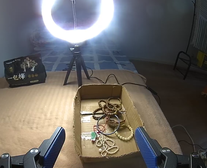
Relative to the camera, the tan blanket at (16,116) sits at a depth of 0.32m.
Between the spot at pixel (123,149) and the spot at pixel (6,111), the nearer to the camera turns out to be the spot at pixel (123,149).
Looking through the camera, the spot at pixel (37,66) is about 0.48m away.
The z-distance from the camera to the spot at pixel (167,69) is 1.67m.
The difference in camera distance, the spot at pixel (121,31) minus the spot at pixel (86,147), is 1.31m.
